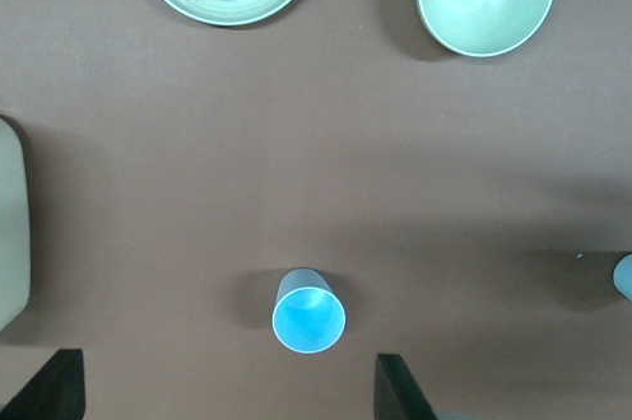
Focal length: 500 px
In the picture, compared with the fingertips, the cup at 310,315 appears higher.
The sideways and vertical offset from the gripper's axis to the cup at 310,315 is 6.6 cm to the right and 11.4 cm down.
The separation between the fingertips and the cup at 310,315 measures 42.2 cm.
